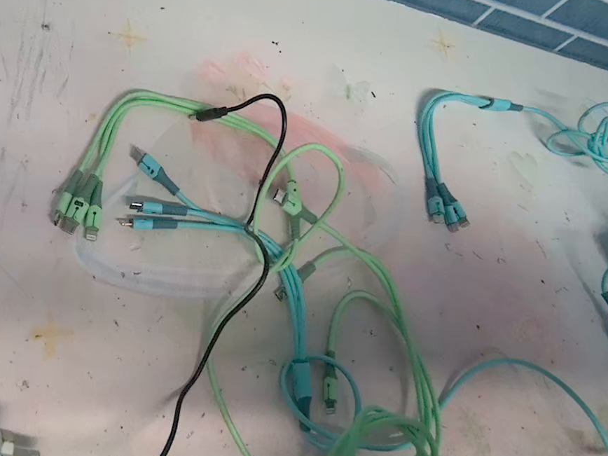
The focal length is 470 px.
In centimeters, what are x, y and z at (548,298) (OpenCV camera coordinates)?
(19.6, 6.0, 48.3)

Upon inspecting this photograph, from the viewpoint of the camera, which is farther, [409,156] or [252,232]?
[409,156]

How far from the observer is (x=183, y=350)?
0.912 ft

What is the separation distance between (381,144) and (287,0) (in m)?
0.147

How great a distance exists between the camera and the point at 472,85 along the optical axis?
21.50 inches

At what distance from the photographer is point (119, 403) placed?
24.5cm

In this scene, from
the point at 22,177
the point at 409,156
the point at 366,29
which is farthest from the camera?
the point at 366,29

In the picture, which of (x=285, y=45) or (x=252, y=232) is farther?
(x=285, y=45)

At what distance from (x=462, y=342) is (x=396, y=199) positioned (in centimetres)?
11.4

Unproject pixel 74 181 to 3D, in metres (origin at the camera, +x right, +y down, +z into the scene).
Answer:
(-0.143, -0.028, 0.271)

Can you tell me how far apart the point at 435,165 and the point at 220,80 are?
19.7 cm

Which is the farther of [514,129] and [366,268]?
[514,129]

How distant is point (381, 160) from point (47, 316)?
0.983 ft

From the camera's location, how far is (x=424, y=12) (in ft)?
1.809

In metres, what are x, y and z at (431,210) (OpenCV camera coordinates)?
(0.095, -0.010, 0.441)

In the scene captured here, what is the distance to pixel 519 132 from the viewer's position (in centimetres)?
55.7

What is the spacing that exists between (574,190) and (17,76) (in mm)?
524

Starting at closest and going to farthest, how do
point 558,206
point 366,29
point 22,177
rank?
point 22,177 → point 366,29 → point 558,206

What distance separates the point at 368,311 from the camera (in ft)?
1.212

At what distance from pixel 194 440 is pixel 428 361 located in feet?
0.628

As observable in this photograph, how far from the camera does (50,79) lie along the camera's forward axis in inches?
11.51

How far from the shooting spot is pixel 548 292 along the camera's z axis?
0.487 metres

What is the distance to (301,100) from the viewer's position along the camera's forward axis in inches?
16.28
